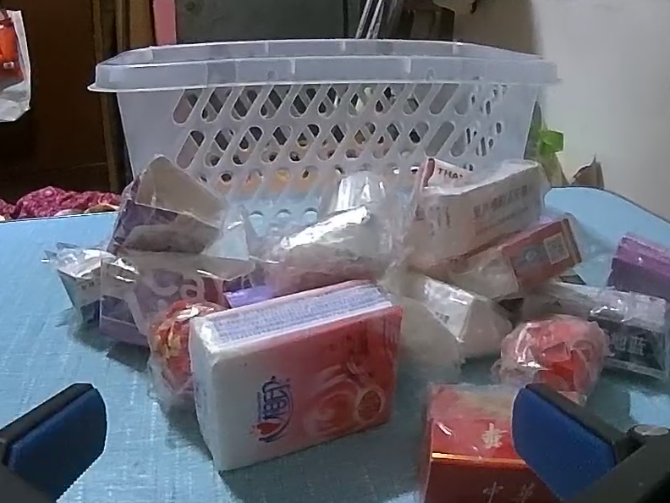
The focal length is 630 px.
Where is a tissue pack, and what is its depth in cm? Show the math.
Location: (296, 374)
Opposite edges: (194, 399), (398, 346)
Size in pixels = sqrt((398 - 194)^2 + (399 - 346)^2) = 211 px
True size ≈ 7.6 cm
Depth = focal length * true size / size in pixels = 630 * 7.6 / 211 = 22.7 cm
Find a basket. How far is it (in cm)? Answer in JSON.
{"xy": [326, 120], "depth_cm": 35.9}
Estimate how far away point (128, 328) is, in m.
0.296
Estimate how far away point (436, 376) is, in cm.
27.0
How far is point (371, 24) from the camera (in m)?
1.982
